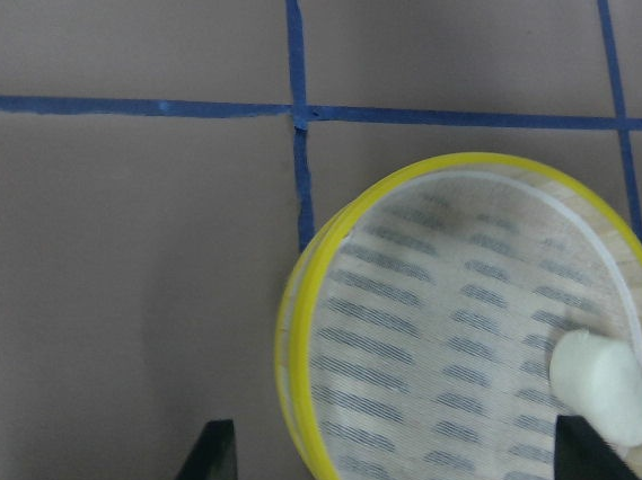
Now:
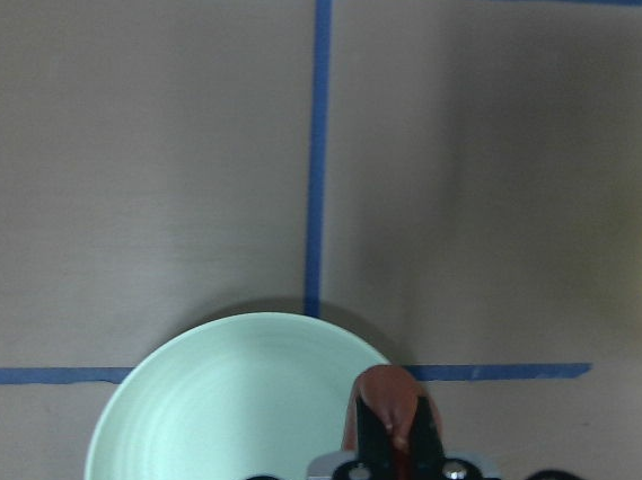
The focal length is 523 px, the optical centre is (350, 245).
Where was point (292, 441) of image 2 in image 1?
out of view
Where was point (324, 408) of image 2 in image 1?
out of view
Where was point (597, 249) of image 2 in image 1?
[203, 388]
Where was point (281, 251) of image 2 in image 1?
out of view
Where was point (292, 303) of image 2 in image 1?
out of view
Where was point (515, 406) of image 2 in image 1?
out of view
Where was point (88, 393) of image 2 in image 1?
out of view
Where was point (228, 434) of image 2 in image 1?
out of view
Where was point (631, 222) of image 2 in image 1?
[243, 351]
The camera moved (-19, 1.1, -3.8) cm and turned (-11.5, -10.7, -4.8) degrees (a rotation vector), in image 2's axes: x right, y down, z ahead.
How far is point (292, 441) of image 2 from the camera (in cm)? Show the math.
In image 1: out of view, so can't triangulate
Depth by eye ≈ 32.8 cm
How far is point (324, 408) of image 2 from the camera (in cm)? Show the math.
In image 1: out of view, so can't triangulate
Depth by eye ≈ 32.8 cm
